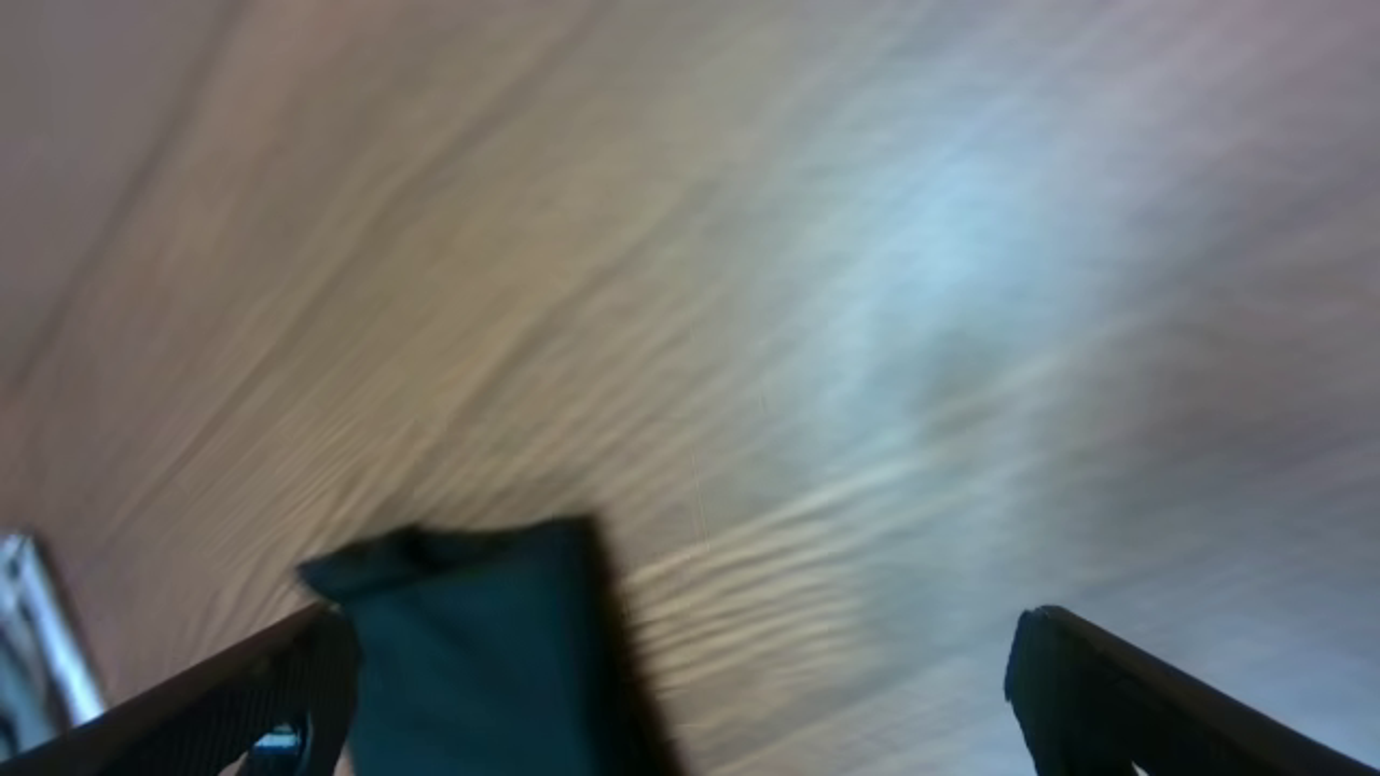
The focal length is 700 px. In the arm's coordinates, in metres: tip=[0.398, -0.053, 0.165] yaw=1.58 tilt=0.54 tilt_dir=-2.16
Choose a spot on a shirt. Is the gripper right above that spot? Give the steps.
Shirt: at (494, 645)
Going straight down, the gripper lands at: (903, 428)
Error right in the picture ≈ -0.161 m
Error up in the picture ≈ -0.107 m
Picture right, in the arm's axes = (cos(yaw), sin(yaw)) = (cos(1.58), sin(1.58)) = (-0.009, 1.000)
Picture up, in the arm's axes = (-sin(yaw), cos(yaw)) = (-1.000, -0.009)
Move = error right * picture right + error up * picture up = -0.161 * (-0.009, 1.000) + (-0.107) * (-1.000, -0.009) = (0.108, -0.160) m
Target = tip + move = (0.398, -0.053) + (0.108, -0.160) = (0.506, -0.213) m
Length of the move = sqrt(0.108^2 + (-0.160)^2) = 0.193 m
Lined up (within 0.02 m)? 0.193 >= 0.02, so no
